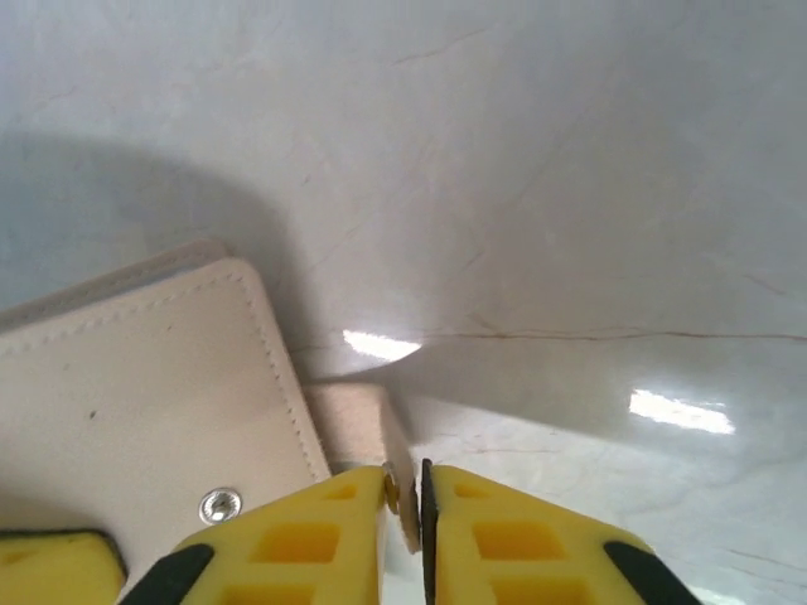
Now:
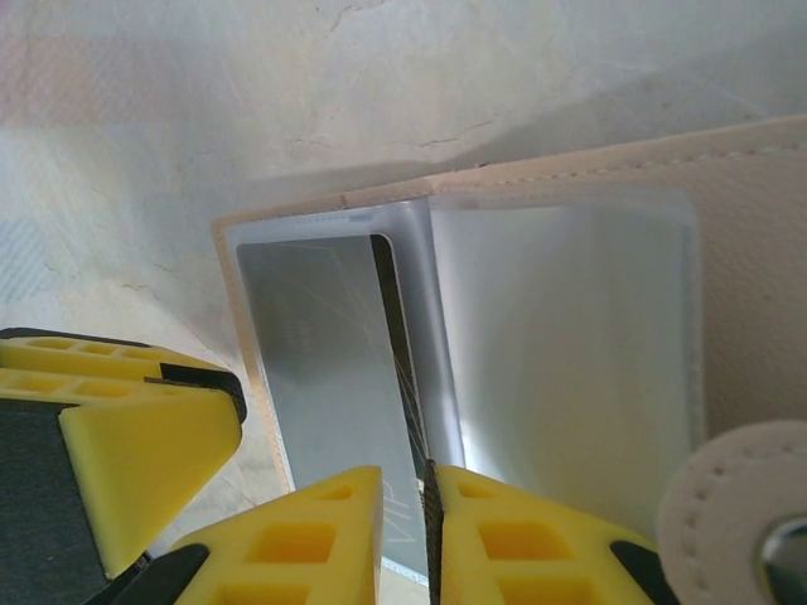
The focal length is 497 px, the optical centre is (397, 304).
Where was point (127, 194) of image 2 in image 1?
out of view
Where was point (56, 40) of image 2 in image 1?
out of view
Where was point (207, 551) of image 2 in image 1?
on the gripper
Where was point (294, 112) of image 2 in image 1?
[211, 31]
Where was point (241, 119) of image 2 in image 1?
[125, 44]
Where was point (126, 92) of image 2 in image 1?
out of view
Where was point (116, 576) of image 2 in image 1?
out of view
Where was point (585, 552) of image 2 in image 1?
on the gripper
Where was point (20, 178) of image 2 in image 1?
out of view
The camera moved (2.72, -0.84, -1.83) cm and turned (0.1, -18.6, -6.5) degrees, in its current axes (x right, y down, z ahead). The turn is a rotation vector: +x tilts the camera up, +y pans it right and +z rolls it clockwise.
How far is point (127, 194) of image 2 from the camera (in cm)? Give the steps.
Match in image 1: out of view, so can't triangulate
Depth ≈ 19.4 cm
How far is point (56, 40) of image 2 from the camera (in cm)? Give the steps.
Match in image 1: out of view, so can't triangulate
Depth ≈ 19.1 cm
